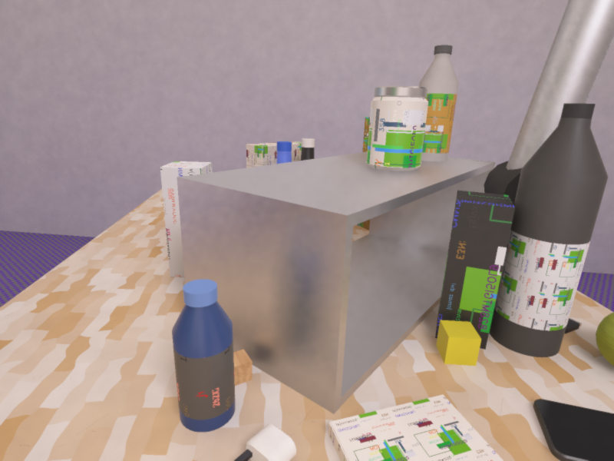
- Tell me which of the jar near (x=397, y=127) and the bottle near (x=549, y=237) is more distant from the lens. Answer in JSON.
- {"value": "jar"}
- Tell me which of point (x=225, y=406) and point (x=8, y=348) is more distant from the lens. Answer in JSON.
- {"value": "point (x=8, y=348)"}
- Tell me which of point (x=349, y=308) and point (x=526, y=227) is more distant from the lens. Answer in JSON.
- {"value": "point (x=349, y=308)"}
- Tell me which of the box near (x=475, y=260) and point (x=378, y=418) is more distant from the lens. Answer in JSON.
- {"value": "box near (x=475, y=260)"}
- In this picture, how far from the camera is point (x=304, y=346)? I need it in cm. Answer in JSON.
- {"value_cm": 39}
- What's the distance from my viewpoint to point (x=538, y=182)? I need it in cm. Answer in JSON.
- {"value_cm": 44}
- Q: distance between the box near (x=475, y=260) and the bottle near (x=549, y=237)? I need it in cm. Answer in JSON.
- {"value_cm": 9}
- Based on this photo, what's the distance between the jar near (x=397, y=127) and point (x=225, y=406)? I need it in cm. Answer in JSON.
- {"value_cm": 42}
